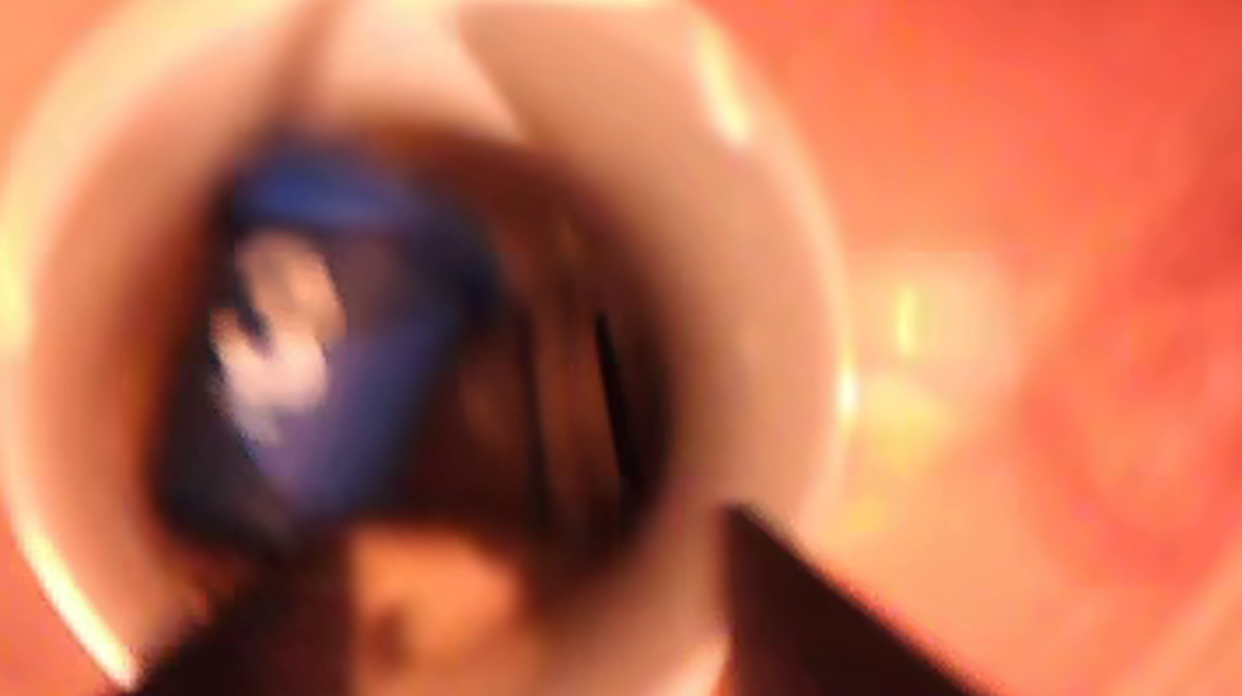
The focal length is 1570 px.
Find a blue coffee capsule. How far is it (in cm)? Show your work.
Position in the image: (355, 281)
Edge pixels: (201, 324), (431, 385)
Apparent size = √((431 - 201)² + (385 - 324)²) = 238 px
True size ≈ 2.6 cm
Depth = focal length × true size / apparent size = 1570 × 2.6 / 238 = 17.2 cm
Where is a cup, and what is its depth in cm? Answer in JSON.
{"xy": [495, 22], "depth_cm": 16.0}
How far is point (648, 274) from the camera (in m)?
0.172
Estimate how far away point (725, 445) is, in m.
0.159
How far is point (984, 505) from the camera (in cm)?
22.9
